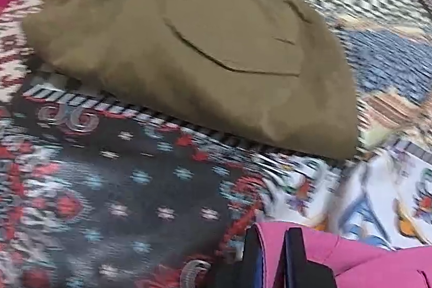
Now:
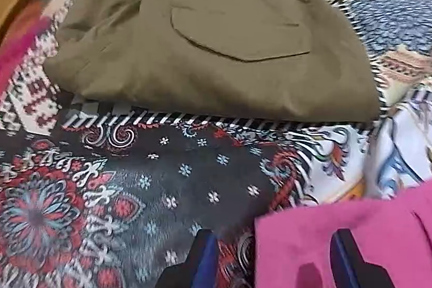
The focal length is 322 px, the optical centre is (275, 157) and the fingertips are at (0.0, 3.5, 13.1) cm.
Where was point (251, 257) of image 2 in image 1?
[200, 287]
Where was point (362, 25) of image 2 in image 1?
[357, 58]
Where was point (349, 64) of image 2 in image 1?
[335, 96]
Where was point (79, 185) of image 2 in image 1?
[23, 169]
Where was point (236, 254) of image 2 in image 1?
[182, 281]
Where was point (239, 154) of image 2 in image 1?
[200, 170]
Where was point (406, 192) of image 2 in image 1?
[368, 240]
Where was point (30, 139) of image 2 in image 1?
out of view
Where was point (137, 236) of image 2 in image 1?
[76, 241]
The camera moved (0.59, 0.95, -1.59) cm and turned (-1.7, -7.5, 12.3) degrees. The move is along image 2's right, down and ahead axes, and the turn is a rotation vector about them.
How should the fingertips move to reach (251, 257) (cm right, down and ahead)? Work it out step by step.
Same point in image 1: (200, 287)
Lens distortion: too large to triangulate
Depth by eye ≈ 16.2 cm
Right of the camera ≈ -1.2 cm
Down from the camera ≈ 5.2 cm
Offset = (right, down, depth) - fingertips = (-1.2, 5.2, 16.2) - (0.0, 3.5, 13.1) = (-1.2, 1.7, 3.1) cm
Would closing now pinch that exact spot? no
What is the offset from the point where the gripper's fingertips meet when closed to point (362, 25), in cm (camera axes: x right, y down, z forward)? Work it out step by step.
Same point in image 1: (357, 58)
Lens distortion: too large to triangulate
Depth by eye ≈ 31.3 cm
Right of the camera ≈ 9.2 cm
Down from the camera ≈ -14.1 cm
Offset = (right, down, depth) - fingertips = (9.2, -14.1, 31.3) - (0.0, 3.5, 13.1) = (9.2, -17.6, 18.2) cm
Would closing now pinch that exact spot? no
